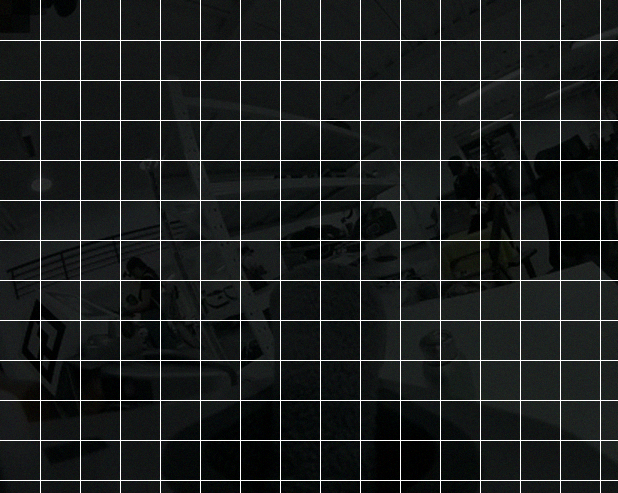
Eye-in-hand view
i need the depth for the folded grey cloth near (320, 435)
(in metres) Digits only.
0.056
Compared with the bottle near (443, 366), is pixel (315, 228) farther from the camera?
Yes
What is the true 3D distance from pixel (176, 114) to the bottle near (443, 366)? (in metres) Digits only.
1.075
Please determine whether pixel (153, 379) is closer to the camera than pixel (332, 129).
Yes
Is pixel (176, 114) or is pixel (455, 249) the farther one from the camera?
pixel (455, 249)
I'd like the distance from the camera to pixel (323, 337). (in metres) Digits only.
0.070
